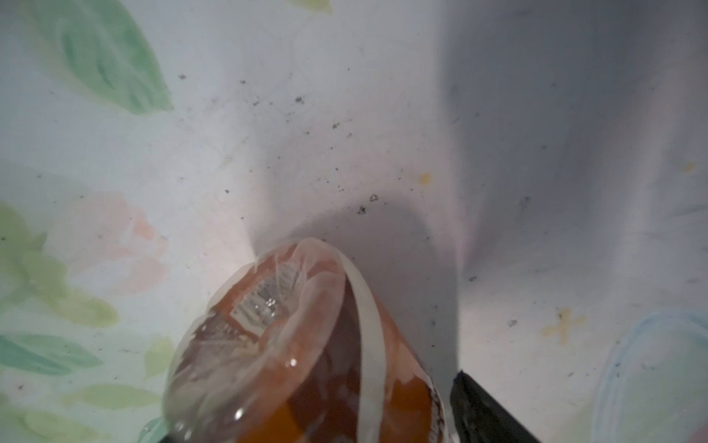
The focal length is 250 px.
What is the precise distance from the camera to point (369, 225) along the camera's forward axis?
100 millimetres

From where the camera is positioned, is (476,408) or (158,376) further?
(158,376)

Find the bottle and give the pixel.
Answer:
[305, 363]

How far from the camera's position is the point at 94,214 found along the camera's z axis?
9.0cm

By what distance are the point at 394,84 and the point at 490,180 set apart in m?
0.05

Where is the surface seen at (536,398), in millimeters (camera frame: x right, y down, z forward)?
(115, 91, 149)

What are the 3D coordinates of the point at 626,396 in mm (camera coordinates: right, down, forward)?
(179, 94, 157)

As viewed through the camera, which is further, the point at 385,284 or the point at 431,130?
the point at 385,284

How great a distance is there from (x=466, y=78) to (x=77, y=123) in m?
0.13

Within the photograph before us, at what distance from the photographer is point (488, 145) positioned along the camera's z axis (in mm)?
93

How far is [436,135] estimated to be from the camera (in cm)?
9.0

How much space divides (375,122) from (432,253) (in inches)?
2.20

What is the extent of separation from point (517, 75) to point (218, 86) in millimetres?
100

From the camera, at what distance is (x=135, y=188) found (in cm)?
8.8

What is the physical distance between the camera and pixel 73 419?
122 millimetres

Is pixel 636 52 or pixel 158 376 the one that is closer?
pixel 636 52

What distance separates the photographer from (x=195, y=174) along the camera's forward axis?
0.288 ft

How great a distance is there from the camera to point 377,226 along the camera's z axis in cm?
10.1
